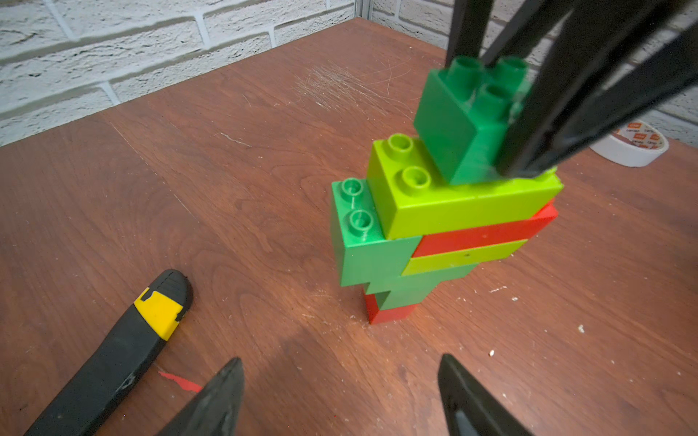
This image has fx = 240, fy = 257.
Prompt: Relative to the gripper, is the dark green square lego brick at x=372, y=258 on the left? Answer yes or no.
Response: No

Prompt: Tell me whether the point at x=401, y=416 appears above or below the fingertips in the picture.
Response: The point at x=401, y=416 appears below the fingertips in the picture.

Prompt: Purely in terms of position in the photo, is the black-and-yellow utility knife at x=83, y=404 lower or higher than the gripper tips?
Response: The black-and-yellow utility knife at x=83, y=404 is lower in the photo.

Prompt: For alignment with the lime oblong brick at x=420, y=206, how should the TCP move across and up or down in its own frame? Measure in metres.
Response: The sideways and vertical offset from the gripper's axis to the lime oblong brick at x=420, y=206 is 0.024 metres to the right and 0.058 metres up.

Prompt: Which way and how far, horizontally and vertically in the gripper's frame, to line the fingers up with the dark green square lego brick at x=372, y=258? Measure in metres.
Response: The gripper should go 0.011 metres to the right and 0.033 metres up.

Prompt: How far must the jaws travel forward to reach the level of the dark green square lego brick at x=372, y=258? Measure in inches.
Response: Approx. 0.7 inches.

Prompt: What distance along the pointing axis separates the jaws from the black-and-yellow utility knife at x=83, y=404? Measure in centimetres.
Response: The black-and-yellow utility knife at x=83, y=404 is 2.8 centimetres ahead.

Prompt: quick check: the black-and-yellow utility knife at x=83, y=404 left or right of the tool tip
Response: Left, that's it.

